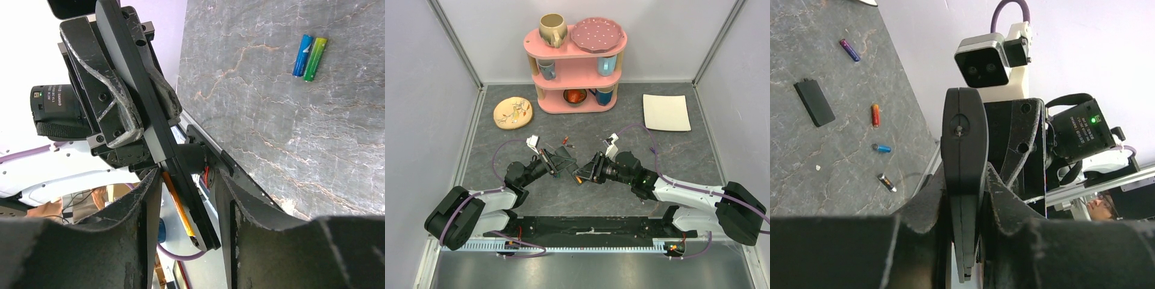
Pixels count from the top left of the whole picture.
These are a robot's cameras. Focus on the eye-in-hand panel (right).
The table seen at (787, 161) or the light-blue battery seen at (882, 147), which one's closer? table
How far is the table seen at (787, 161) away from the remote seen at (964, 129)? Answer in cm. 26.8
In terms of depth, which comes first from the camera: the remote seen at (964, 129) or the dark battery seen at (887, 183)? remote
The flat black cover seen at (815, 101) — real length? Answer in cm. 5.8
